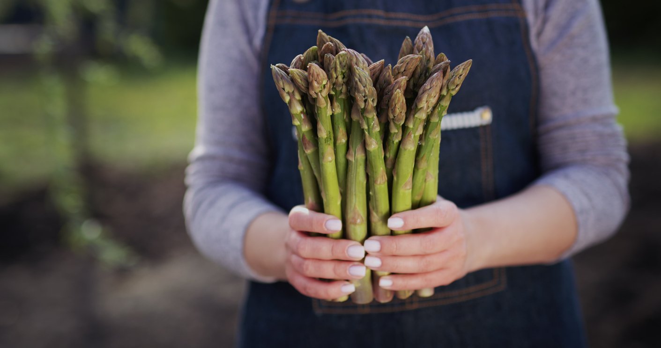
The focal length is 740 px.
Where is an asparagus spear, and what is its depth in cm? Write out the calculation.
Position in the image: (435, 139)
Endpoints: (418, 293), (459, 64)
Span in pixels = √((459 - 418)² + (293 - 64)²) = 233 px
Physical span ≈ 20.0 cm
Depth = focal length × physical span / span in pixels = 740 × 20.0 / 233 = 63.5 cm
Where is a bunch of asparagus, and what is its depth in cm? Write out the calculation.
Position in the image: (368, 135)
Endpoints: (366, 56), (368, 301)
Span in pixels = √((368 - 366)² + (301 - 56)²) = 245 px
Physical span ≈ 21.0 cm
Depth = focal length × physical span / span in pixels = 740 × 21.0 / 245 = 63.4 cm
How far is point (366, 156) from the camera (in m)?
0.637
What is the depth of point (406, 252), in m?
0.626
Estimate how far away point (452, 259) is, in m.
0.645
